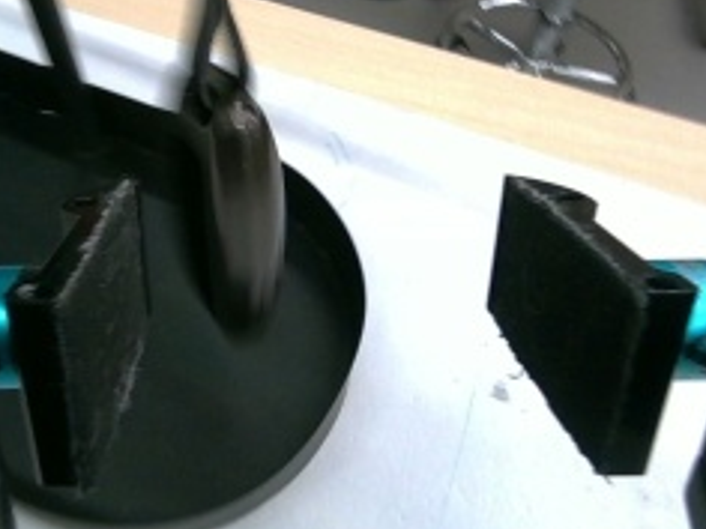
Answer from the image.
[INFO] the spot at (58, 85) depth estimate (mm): 247
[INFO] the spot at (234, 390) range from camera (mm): 231
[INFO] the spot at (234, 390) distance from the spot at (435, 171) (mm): 137
